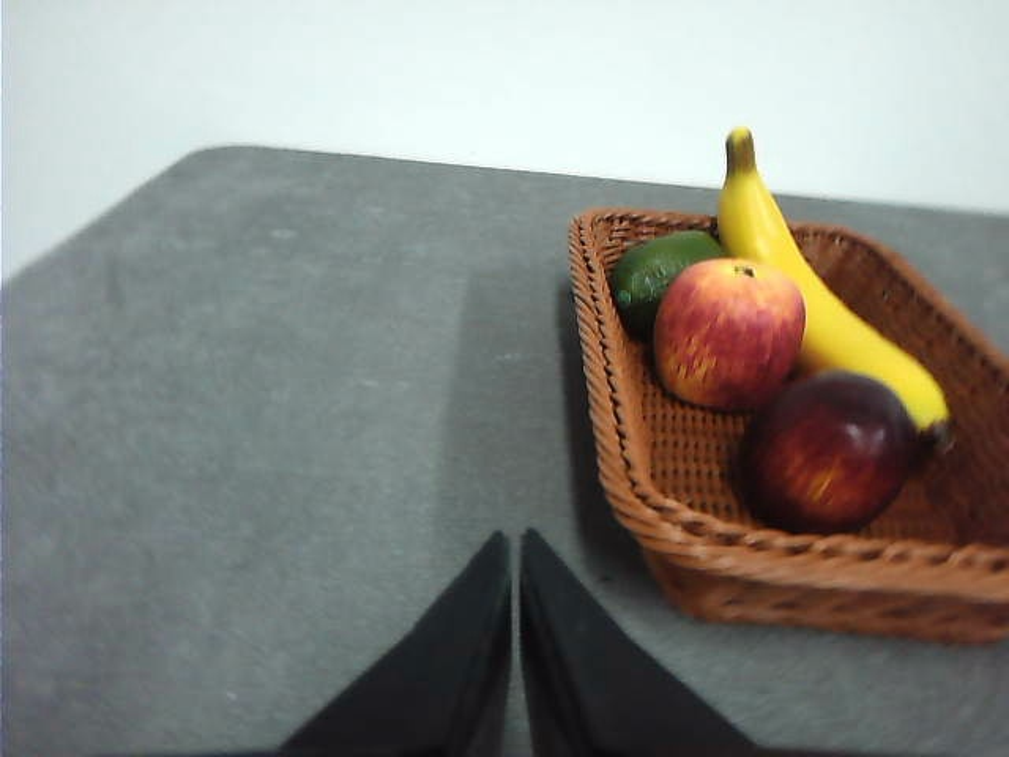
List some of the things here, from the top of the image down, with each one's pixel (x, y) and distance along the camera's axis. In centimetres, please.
- yellow banana: [751, 223]; 39.9 cm
- green avocado: [639, 281]; 38.4 cm
- red apple: [729, 333]; 32.0 cm
- red apple: [831, 450]; 25.6 cm
- brown wicker basket: [934, 565]; 21.1 cm

